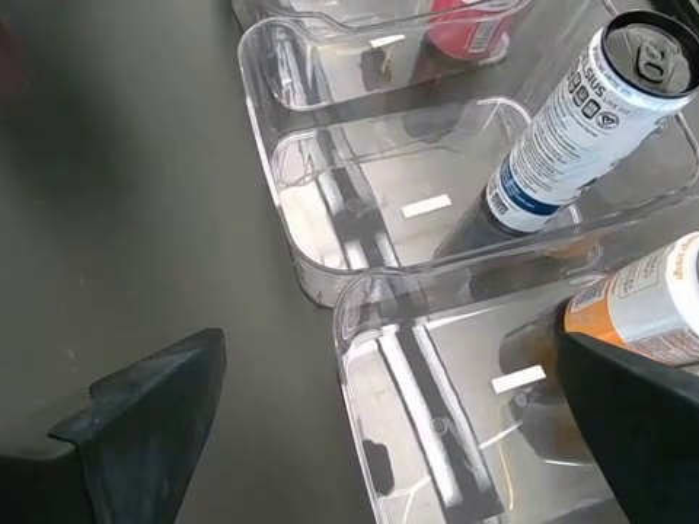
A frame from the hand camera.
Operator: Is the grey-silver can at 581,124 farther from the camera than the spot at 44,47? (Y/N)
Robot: N
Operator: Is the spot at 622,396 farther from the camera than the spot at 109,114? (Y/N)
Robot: N
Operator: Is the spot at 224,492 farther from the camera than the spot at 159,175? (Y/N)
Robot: N
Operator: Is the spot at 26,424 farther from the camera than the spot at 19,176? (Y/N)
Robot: N
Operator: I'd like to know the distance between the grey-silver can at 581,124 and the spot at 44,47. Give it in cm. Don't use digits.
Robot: forty-two centimetres
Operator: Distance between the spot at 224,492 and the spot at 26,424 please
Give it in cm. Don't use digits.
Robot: twenty-six centimetres
